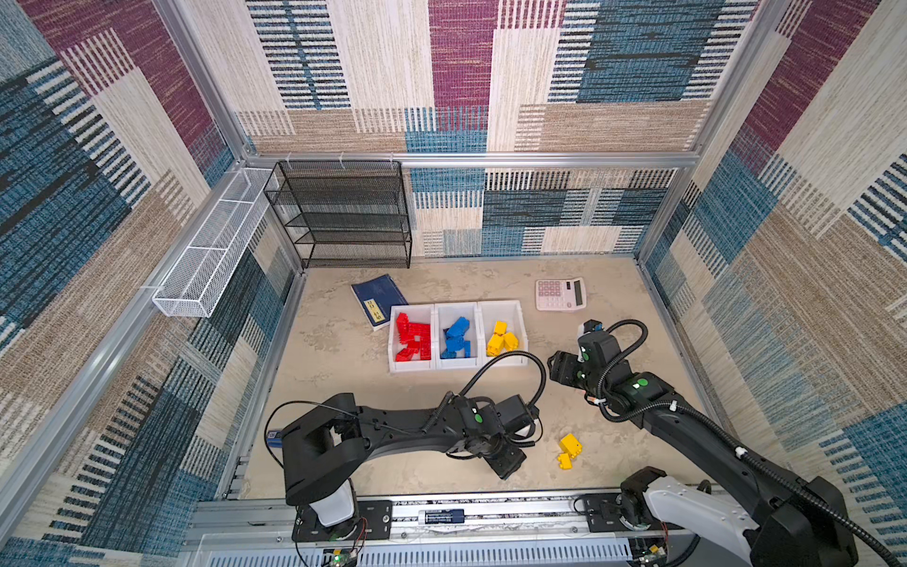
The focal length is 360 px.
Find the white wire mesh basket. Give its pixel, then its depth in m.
(192, 288), 0.710 m
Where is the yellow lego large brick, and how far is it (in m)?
(573, 447), 0.815 m
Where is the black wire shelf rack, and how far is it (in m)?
(337, 213), 1.114 m
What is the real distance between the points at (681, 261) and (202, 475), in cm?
134.8
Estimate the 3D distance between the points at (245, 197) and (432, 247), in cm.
55.8
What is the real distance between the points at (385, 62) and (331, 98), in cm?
15.9
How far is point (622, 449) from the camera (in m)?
0.84
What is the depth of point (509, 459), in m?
0.70
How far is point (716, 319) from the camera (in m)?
0.92
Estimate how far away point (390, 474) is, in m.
0.81
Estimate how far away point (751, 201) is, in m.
0.80
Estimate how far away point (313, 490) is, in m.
0.44
